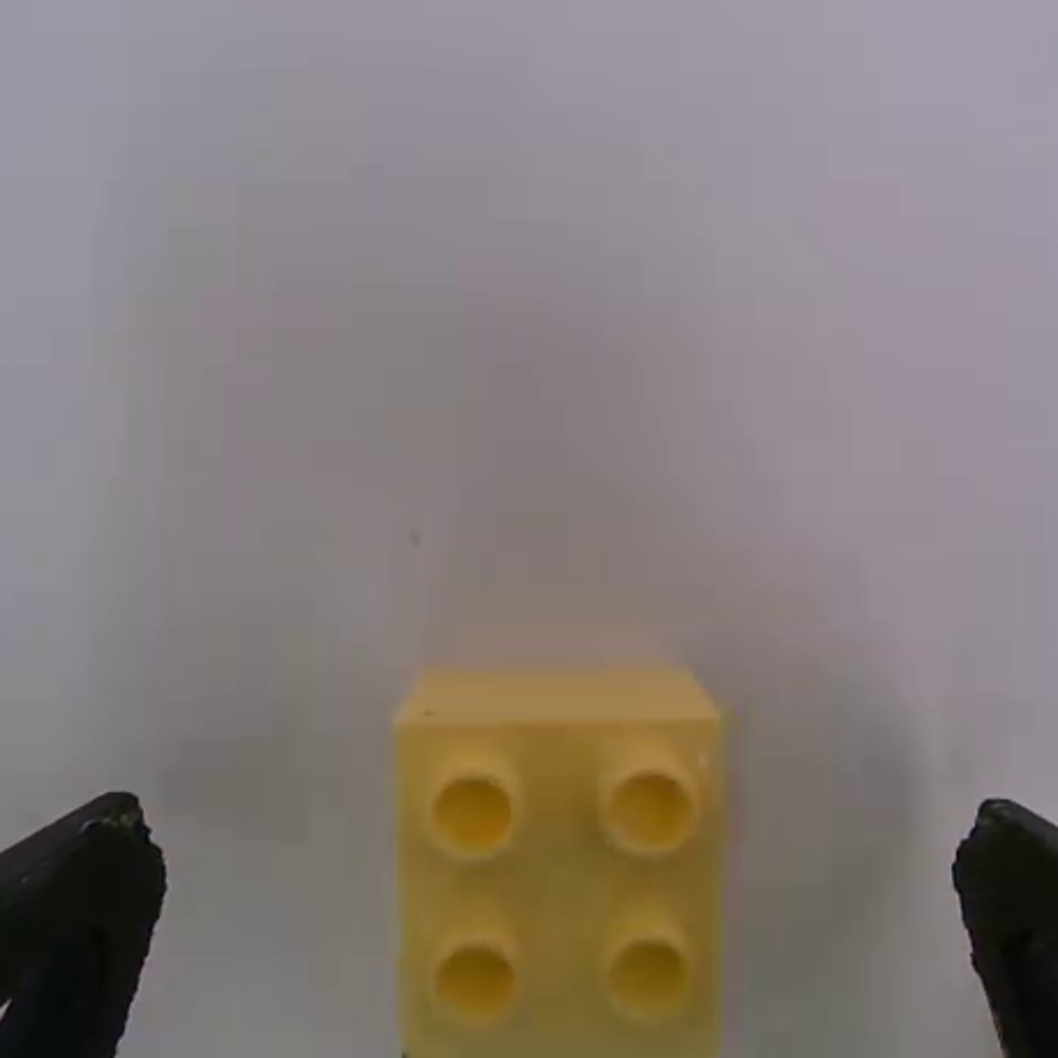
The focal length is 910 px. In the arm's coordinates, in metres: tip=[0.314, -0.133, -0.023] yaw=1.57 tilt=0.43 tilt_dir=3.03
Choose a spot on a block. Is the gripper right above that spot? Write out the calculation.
Block: at (560, 795)
Where the gripper would land: (555, 848)
Offset right in the picture ≈ 0.000 m
Offset up in the picture ≈ 0.008 m
Picture right, in the arm's axes = (cos(yaw), sin(yaw)) = (cos(1.57), sin(1.57)) = (0.001, 1.000)
Picture up, in the arm's axes = (-sin(yaw), cos(yaw)) = (-1.000, 0.001)
Move = offset right · picture right + offset up · picture up = 0.000 · (0.001, 1.000) + 0.008 · (-1.000, 0.001) = (-0.008, 0.000) m
Goal = tip + move = (0.314, -0.133) + (-0.008, 0.000) = (0.306, -0.133) m
Length of the move = √((-0.008)² + 0.000²) = 0.008 m
Lined up (within 0.02 m)? 0.008 < 0.02, so yes
